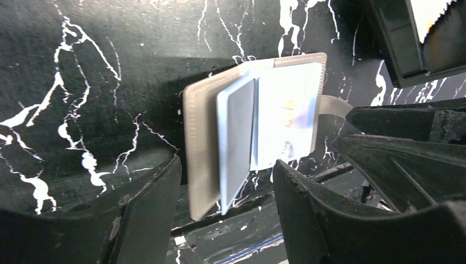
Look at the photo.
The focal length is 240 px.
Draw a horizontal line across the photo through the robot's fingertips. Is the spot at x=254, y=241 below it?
yes

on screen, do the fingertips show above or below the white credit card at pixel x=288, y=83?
below

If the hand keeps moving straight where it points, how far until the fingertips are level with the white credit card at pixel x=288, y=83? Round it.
approximately 8 centimetres

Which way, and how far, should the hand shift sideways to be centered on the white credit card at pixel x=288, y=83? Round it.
right 5 centimetres

